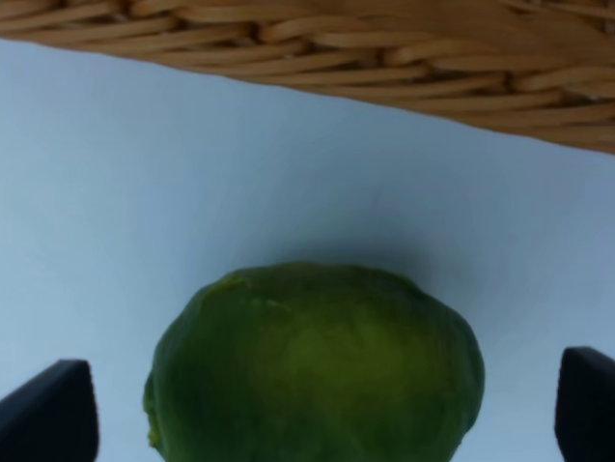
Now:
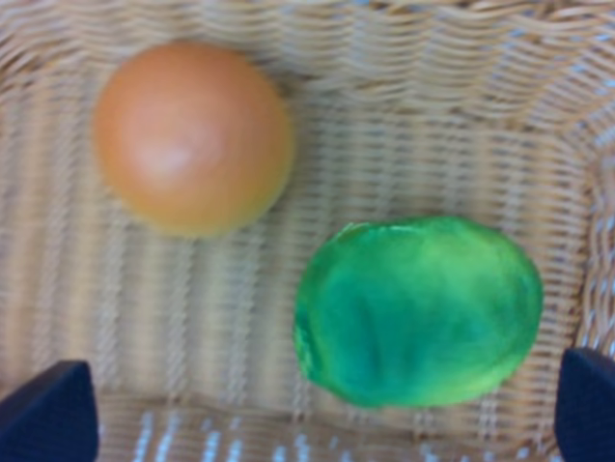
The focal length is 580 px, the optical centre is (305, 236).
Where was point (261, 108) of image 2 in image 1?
out of view
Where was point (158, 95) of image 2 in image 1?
out of view
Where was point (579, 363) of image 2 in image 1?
on the gripper
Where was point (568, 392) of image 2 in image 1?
on the gripper
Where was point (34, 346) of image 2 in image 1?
out of view
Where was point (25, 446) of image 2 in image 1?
on the gripper
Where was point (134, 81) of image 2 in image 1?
out of view
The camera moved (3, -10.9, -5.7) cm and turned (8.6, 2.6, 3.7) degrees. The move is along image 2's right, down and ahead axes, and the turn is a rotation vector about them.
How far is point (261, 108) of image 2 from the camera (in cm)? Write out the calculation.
Same point in image 1: out of view, so can't triangulate
Depth by eye ≈ 18.5 cm
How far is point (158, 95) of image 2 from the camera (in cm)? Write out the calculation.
Same point in image 1: out of view, so can't triangulate
Depth by eye ≈ 17.6 cm
